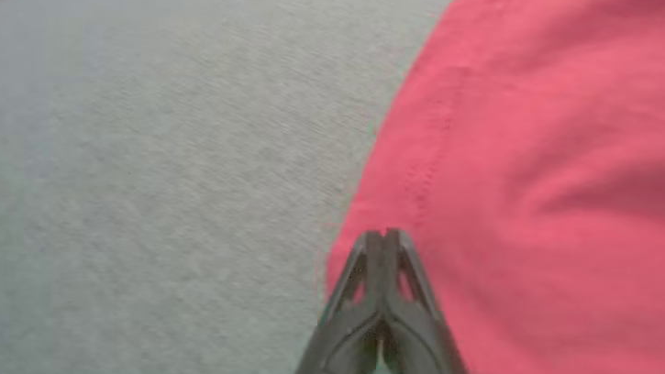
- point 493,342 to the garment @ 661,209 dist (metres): 0.050
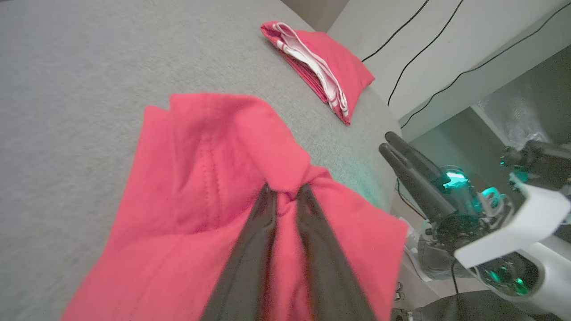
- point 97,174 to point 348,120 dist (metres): 0.329
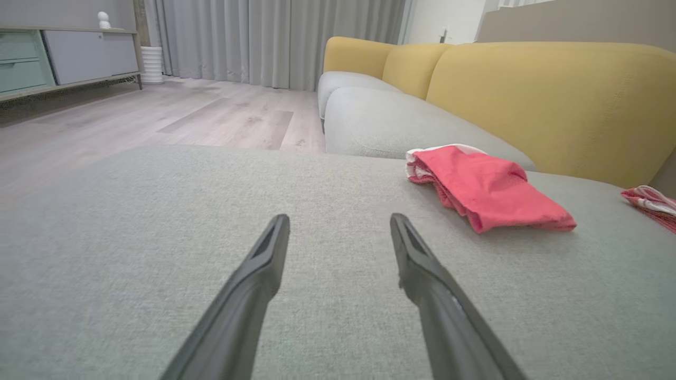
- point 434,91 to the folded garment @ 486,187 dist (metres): 1.466
